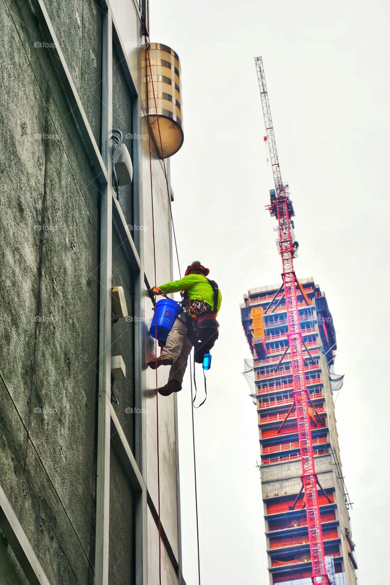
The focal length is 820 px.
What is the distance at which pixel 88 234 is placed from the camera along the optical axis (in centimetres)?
712

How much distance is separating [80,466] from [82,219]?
2.15 meters

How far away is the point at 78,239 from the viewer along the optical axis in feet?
22.1

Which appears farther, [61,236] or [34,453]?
[61,236]

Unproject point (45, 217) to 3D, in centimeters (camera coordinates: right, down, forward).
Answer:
(-105, -53, 576)

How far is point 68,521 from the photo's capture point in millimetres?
5383

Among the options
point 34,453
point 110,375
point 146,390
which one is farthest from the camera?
point 146,390

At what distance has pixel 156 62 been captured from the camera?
40.7 feet

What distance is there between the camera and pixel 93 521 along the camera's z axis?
19.7 feet

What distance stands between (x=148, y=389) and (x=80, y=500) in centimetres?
342

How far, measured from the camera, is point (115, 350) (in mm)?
7844

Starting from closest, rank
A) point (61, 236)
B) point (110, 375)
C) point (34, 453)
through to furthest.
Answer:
point (34, 453) < point (61, 236) < point (110, 375)

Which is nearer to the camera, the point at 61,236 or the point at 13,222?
the point at 13,222

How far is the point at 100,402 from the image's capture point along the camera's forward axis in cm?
672

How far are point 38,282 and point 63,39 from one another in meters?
2.70

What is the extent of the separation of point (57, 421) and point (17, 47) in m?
2.51

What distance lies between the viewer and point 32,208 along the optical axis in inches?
215

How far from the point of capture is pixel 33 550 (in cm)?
464

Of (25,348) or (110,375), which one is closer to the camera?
(25,348)

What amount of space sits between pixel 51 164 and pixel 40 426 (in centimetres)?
204

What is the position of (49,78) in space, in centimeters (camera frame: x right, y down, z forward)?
(-111, -164, 632)

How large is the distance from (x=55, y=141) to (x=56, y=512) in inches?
109

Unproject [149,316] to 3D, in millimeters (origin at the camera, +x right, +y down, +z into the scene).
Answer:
(-549, 288, 9898)
